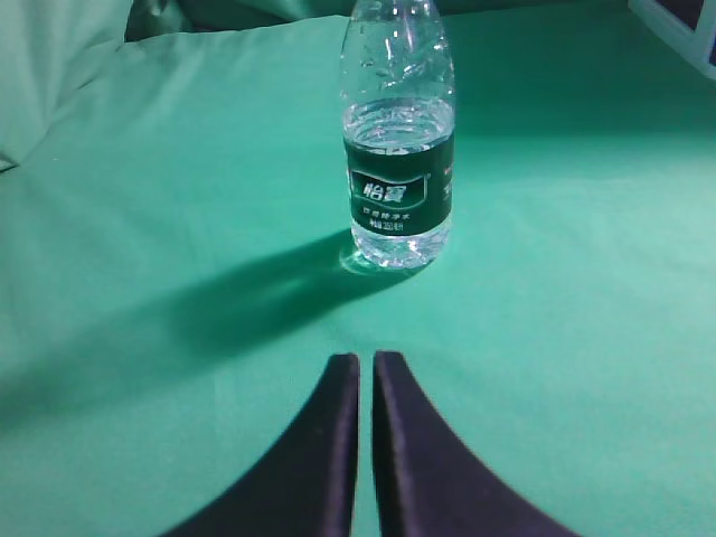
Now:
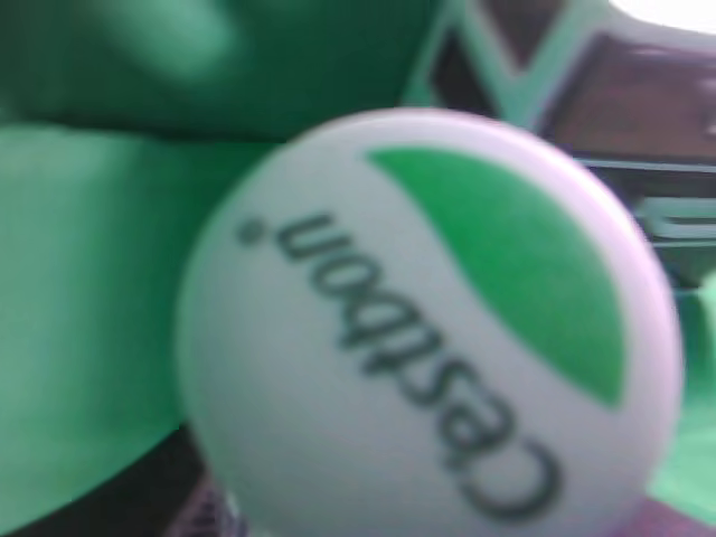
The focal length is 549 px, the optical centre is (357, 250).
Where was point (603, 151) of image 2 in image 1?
out of view
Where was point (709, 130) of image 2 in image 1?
out of view
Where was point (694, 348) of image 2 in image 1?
out of view
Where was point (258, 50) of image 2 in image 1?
out of view
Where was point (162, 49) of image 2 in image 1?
out of view
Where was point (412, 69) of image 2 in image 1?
out of view
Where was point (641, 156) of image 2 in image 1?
out of view
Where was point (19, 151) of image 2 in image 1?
[306, 36]
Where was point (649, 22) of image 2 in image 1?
out of view
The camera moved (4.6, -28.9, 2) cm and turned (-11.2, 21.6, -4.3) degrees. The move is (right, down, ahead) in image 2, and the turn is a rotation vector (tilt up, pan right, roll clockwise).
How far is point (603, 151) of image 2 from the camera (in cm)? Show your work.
Same point in image 1: out of view, so can't triangulate
Depth by eye: about 38.0 cm
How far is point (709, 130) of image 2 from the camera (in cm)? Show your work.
Same point in image 1: out of view, so can't triangulate
Depth by eye: about 37.9 cm
